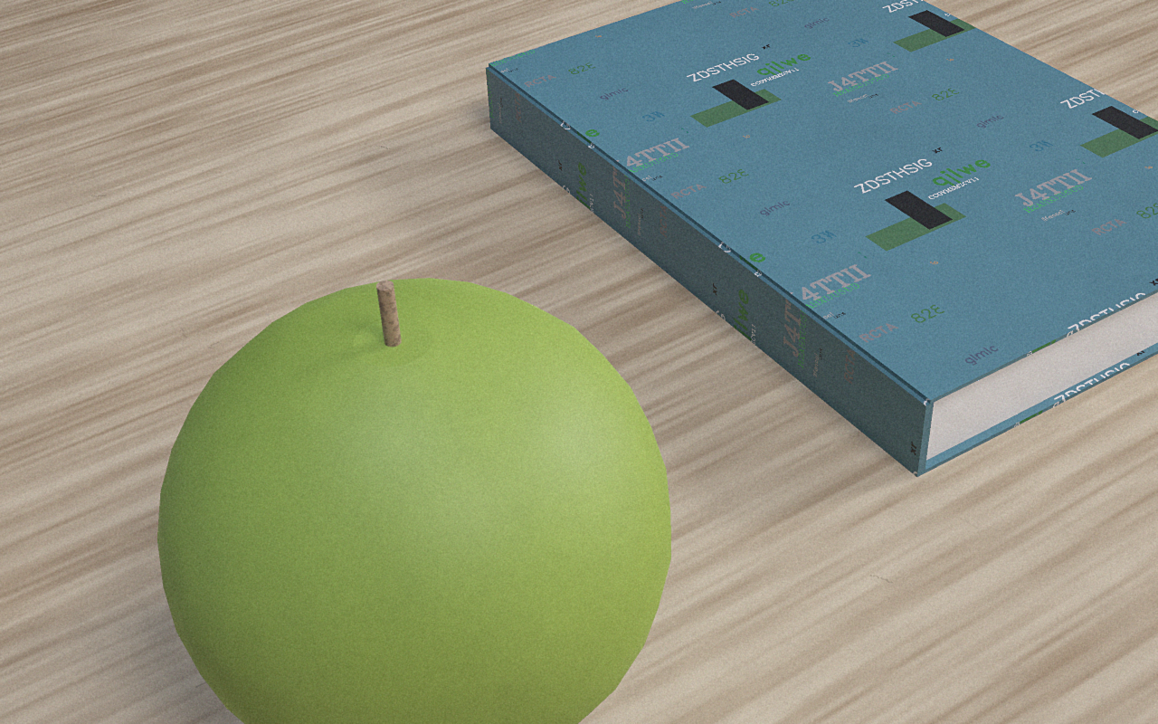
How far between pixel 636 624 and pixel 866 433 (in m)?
0.10

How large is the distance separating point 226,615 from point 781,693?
100 mm

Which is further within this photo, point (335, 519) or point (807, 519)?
point (807, 519)

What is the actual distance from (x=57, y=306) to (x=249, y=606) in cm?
17.6

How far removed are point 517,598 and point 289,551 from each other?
32mm

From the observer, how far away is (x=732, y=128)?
0.39 m

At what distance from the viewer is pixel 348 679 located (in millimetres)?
218

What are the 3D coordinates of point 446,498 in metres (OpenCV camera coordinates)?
(-0.018, 0.019, 0.216)

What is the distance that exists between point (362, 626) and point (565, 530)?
3.1 centimetres

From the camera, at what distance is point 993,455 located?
31.7 centimetres

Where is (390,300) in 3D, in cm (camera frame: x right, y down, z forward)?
(-2.7, -0.9, 22.5)

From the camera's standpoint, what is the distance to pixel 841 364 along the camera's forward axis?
12.66 inches

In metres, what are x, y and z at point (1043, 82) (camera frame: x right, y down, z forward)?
(0.117, -0.070, 0.397)

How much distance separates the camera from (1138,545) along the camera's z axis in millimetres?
296

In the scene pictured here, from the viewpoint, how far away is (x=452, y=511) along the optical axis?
8.48 inches

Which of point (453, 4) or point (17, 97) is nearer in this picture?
point (17, 97)

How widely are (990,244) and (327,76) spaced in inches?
8.13

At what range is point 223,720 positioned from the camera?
10.71 inches

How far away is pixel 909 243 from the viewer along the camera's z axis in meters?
0.34

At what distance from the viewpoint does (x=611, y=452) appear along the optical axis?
23.1cm

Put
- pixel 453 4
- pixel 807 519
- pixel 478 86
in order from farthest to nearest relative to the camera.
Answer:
pixel 453 4 → pixel 478 86 → pixel 807 519

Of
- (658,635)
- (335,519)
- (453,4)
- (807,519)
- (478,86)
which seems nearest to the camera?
(335,519)

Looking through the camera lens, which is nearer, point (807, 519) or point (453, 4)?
point (807, 519)
